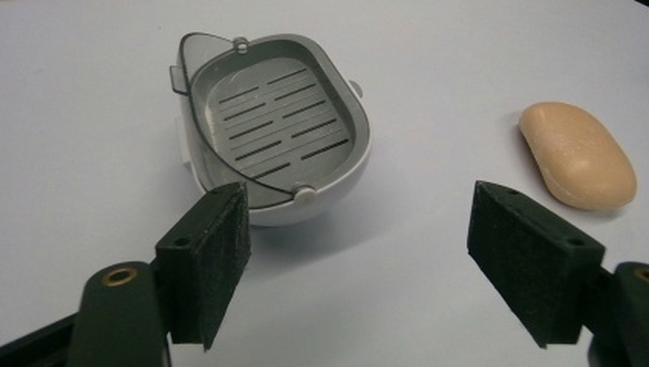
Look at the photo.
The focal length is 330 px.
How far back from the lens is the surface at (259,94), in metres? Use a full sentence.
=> The surface at (259,94) sits 0.198 metres from the camera.
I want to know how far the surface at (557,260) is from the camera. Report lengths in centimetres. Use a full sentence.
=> In camera coordinates, the surface at (557,260) has a depth of 6.7 centimetres.
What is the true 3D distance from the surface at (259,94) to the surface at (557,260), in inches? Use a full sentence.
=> The estimated distance from the surface at (557,260) to the surface at (259,94) is 6.7 inches.
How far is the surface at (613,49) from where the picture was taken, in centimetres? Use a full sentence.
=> Seen from the camera, the surface at (613,49) lies at a depth of 34.9 centimetres.
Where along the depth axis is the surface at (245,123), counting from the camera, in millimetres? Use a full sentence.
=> Relative to the camera, the surface at (245,123) sits at a depth of 187 millimetres.
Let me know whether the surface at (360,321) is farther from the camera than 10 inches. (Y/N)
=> N
